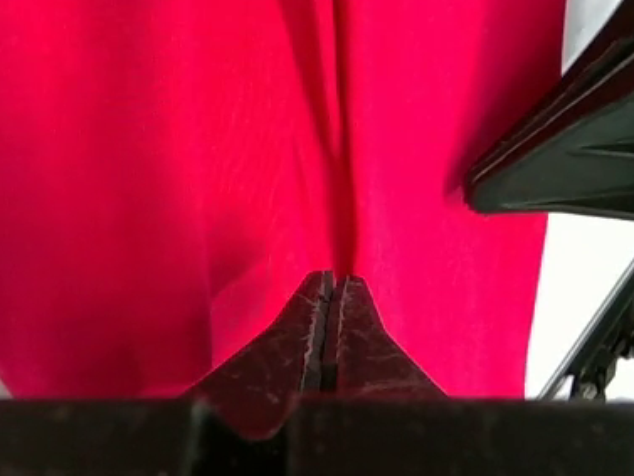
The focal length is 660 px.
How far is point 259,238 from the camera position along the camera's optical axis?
0.163m

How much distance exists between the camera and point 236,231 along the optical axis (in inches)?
6.14

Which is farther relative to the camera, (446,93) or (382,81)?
(446,93)

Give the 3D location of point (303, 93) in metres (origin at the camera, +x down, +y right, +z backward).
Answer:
(-0.035, -0.003, -0.158)

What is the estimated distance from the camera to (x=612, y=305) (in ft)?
1.553

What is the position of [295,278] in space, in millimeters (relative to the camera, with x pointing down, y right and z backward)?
(11, -6, -179)

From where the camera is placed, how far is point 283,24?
14.5cm

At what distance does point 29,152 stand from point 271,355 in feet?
0.174

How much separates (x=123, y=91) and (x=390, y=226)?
0.349 ft

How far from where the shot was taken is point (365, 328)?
4.24 inches

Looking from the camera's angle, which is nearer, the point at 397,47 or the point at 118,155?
the point at 118,155

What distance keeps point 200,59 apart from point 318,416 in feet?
0.348

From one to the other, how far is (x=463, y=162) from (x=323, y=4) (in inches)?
3.73

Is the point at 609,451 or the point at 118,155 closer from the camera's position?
the point at 609,451

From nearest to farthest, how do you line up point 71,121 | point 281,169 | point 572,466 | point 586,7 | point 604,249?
point 572,466
point 71,121
point 281,169
point 586,7
point 604,249

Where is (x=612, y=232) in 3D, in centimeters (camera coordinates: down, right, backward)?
(-0.3, 19.5, -42.1)

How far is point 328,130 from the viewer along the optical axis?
0.549 ft

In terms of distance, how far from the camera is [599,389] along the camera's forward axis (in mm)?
492

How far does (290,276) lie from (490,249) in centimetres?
11.9

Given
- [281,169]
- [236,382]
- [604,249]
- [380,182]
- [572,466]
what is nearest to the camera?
[572,466]

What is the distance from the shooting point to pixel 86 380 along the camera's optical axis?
141 mm

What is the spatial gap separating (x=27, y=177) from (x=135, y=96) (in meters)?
0.023

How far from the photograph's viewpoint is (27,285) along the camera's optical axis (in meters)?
0.121
